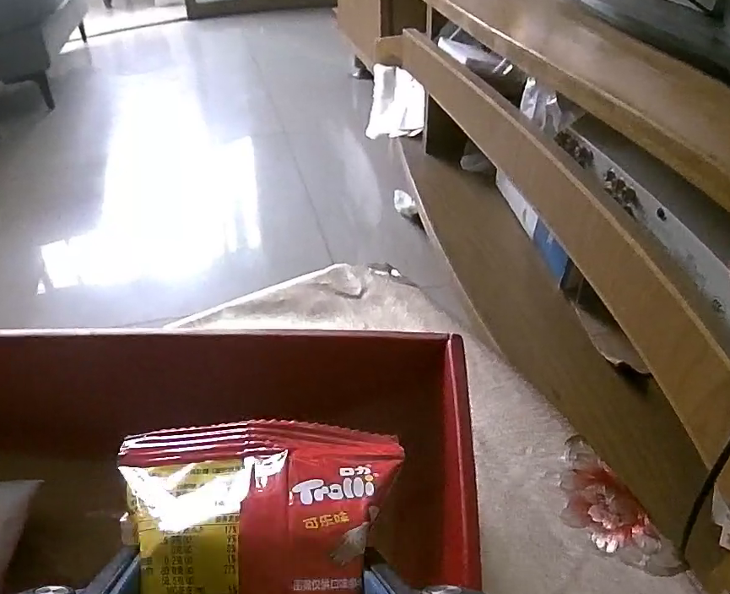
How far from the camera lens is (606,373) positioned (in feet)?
1.79

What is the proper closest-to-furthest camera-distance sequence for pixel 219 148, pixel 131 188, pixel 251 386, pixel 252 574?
pixel 252 574 < pixel 251 386 < pixel 131 188 < pixel 219 148

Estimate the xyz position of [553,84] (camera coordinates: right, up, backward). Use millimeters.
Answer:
(130, 146, -399)

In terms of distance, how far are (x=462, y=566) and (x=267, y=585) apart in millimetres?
65

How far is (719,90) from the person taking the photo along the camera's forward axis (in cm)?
41.0

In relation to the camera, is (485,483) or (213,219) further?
(213,219)

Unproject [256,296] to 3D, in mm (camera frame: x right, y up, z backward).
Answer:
(-60, 1, -352)

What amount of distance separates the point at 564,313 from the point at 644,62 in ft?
0.87

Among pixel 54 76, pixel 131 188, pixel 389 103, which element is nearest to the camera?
pixel 389 103

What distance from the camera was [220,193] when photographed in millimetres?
1068

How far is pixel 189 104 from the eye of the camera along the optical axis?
1.45m

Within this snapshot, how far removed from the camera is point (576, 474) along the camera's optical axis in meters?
0.26

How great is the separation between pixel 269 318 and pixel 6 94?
5.919 feet

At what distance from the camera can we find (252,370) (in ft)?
0.76

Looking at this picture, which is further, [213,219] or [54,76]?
[54,76]

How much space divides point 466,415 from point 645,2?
68.2 cm

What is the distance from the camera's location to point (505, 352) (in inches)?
22.34

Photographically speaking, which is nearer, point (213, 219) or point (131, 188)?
point (213, 219)

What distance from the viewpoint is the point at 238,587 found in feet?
0.37

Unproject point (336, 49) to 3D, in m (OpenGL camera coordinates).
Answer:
(-0.062, 0.759, -1.831)

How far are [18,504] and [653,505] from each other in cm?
43.5

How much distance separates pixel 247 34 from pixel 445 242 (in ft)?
5.43

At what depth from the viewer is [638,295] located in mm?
357
